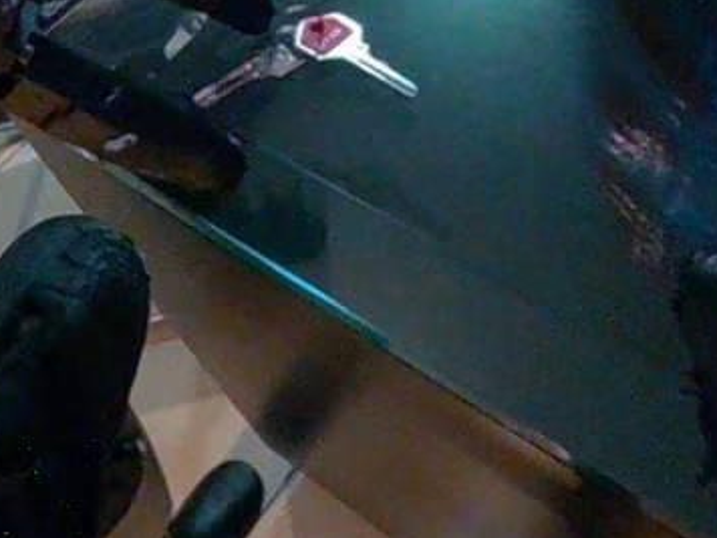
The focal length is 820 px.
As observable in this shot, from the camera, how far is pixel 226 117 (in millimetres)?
283

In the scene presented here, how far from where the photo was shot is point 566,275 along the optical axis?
0.239m

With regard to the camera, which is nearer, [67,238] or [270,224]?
[67,238]

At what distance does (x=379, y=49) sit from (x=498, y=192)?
0.074 m

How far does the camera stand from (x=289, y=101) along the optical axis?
283 mm

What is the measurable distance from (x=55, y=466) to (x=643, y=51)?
25.5 centimetres

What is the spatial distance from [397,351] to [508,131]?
84 millimetres

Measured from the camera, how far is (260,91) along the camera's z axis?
286 millimetres

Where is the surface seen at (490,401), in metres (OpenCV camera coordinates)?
(0.035, 0.036, 0.223)

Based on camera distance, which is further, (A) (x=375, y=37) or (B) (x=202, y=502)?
(B) (x=202, y=502)

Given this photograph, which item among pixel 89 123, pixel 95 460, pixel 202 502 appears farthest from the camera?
pixel 202 502

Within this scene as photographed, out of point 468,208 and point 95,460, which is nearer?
point 95,460

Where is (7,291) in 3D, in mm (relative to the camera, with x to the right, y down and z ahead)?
(-34, 2, 78)

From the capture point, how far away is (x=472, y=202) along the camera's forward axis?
255 mm

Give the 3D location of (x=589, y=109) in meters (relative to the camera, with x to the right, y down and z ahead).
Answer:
(0.076, -0.053, 0.266)

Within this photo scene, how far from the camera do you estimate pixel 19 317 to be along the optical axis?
75 millimetres

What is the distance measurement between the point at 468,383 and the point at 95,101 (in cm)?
12.8

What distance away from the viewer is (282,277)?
0.830 ft

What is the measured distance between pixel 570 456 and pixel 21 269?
164 millimetres

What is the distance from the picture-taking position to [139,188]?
10.89 inches

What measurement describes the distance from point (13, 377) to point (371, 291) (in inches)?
6.98

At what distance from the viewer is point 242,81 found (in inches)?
11.38

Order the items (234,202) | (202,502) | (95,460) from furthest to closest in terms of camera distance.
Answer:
1. (202,502)
2. (234,202)
3. (95,460)
